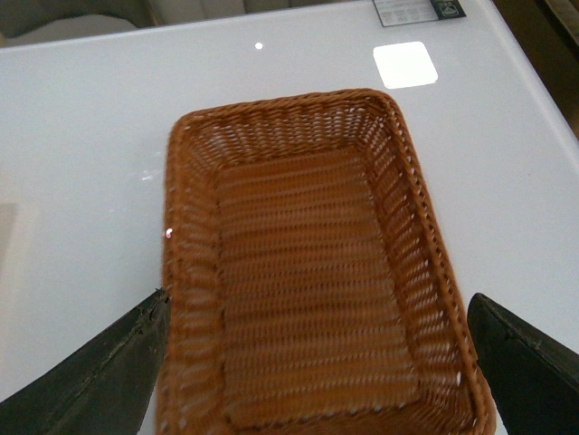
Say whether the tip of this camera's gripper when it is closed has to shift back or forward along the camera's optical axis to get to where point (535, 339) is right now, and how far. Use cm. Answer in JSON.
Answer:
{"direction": "back", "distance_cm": 2.2}

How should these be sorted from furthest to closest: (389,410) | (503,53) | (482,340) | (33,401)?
1. (503,53)
2. (389,410)
3. (482,340)
4. (33,401)

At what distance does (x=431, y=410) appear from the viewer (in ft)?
0.93

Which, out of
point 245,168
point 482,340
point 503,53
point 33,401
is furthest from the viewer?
point 503,53

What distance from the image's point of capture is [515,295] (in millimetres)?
351

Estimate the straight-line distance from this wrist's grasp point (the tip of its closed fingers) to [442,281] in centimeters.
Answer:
21.9

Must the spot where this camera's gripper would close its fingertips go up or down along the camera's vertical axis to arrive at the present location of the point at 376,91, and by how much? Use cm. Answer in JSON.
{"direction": "up", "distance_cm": 15.8}

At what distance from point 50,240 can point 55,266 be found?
0.03 metres

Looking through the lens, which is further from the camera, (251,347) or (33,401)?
(251,347)

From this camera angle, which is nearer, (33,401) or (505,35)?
(33,401)

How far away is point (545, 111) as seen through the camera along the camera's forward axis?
18.73 inches

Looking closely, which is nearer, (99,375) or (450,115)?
(99,375)

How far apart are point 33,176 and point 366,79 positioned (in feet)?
1.44

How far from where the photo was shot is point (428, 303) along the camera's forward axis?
0.30 meters

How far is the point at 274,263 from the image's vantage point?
1.195 feet

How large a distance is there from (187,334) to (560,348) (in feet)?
0.84

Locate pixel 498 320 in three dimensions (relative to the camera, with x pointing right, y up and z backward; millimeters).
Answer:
(50, -24, -86)

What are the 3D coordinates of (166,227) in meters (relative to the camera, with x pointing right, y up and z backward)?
(-0.104, -0.005, -0.305)

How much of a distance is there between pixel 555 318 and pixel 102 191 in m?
0.49

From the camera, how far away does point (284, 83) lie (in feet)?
1.62

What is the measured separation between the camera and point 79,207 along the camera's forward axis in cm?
39.8

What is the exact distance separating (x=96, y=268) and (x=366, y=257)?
27.6 cm

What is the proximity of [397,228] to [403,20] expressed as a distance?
0.39 metres

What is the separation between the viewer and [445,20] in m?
0.56

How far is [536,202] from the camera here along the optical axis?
40.7cm

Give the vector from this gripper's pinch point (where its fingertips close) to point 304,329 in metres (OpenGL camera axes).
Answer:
(0.006, -0.076, -0.231)

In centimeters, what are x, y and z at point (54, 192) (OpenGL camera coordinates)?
(-26.7, 3.3, -40.6)
